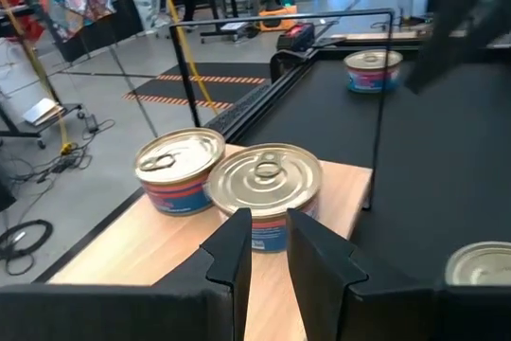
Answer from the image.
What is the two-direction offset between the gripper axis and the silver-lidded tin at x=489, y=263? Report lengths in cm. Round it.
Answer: Right: 15 cm and down: 6 cm.
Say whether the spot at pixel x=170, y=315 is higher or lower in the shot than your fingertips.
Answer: Lower.
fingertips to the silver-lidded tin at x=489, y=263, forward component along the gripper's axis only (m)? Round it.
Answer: Roughly 0.07 m.
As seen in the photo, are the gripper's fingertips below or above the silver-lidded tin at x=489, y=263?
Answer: Above.
